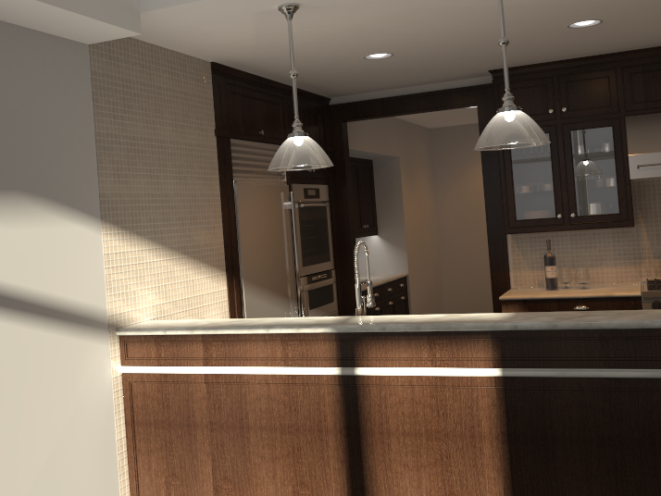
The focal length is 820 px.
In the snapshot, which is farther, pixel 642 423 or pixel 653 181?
pixel 653 181

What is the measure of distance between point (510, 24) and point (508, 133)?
1545 millimetres

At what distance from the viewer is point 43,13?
10.7ft

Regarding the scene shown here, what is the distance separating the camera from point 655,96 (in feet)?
19.3

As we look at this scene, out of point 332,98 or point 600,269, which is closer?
point 600,269

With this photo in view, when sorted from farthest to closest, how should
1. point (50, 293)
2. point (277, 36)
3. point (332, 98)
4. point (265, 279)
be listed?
point (332, 98), point (265, 279), point (277, 36), point (50, 293)

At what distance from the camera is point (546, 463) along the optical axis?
10.9 feet

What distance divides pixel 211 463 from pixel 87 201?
136 cm

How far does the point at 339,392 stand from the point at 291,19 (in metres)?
1.76

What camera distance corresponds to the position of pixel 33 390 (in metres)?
3.40

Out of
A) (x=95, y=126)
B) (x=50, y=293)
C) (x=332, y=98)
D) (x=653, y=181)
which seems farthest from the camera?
(x=332, y=98)

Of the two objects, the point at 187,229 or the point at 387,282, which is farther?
the point at 387,282

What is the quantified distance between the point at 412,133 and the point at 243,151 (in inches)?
171

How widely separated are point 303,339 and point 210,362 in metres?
0.49

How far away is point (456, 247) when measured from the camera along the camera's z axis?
33.8 ft

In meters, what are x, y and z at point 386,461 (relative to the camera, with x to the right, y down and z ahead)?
(0.23, 0.91, 3.56)

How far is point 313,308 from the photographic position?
6348mm

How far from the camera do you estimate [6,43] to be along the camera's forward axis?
3.33 meters

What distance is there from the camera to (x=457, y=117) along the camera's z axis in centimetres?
936

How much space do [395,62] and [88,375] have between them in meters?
3.05

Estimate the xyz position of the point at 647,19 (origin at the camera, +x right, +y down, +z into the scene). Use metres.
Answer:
(1.87, -1.35, 4.91)

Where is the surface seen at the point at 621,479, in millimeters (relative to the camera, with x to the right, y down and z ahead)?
(1100, 876, 3237)

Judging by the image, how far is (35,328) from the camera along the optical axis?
11.2 feet
